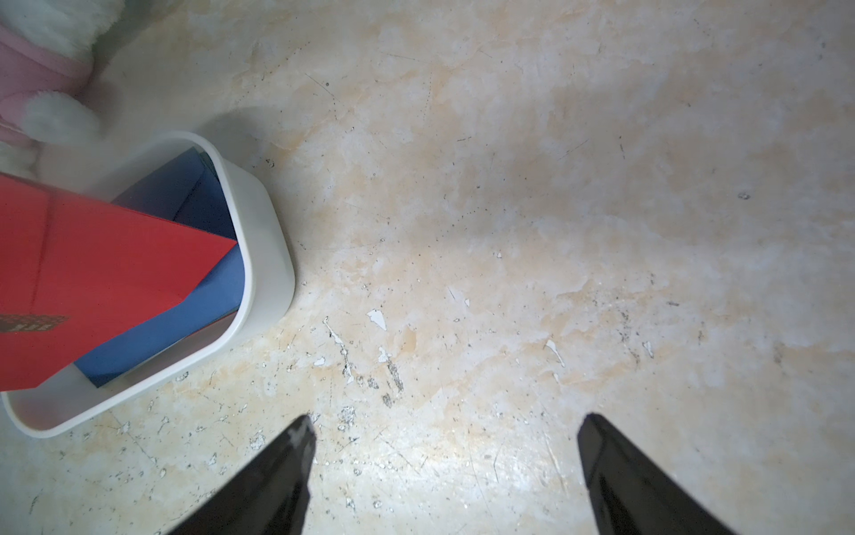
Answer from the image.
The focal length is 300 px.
the red envelope offset from the fingertips along pointing direction = 9.0 cm.
required vertical end effector shift to the red envelope, wrist frame = 0.8 cm up.
end effector lateral offset to the red envelope = 19.8 cm to the left.
